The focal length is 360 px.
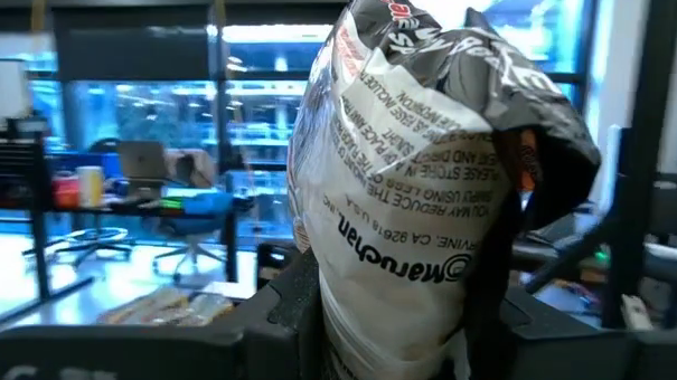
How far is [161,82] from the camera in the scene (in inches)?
123.62

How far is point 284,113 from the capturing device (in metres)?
3.21

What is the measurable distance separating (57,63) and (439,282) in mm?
3974

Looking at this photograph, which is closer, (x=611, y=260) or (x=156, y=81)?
(x=611, y=260)

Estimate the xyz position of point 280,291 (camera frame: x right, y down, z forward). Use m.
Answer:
(-0.011, 0.020, 0.071)

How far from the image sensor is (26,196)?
192.2cm

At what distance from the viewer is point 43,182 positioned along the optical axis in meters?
1.91

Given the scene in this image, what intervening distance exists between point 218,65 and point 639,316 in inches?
125.99

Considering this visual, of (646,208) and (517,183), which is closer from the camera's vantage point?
(517,183)

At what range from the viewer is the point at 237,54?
3072 millimetres

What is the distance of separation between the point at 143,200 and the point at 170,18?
1.77 meters

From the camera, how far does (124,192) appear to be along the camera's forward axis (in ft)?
7.11

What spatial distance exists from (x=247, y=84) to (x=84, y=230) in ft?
7.33

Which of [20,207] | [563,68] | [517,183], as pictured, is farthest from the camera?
[563,68]

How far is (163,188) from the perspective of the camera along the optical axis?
7.057ft

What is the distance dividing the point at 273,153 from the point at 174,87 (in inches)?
40.73

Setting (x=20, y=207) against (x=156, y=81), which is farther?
(x=156, y=81)

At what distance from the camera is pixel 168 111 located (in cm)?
322.7

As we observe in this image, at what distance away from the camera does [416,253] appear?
67 mm

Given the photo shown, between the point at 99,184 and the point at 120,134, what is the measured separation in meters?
1.43

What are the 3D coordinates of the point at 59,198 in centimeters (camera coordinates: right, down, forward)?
(-153.1, 4.6, 198.1)

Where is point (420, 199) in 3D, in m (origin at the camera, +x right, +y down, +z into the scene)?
(0.014, 0.002, 0.063)

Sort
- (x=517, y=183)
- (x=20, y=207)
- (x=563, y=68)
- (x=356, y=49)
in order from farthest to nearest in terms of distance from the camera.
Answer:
(x=563, y=68) → (x=20, y=207) → (x=356, y=49) → (x=517, y=183)
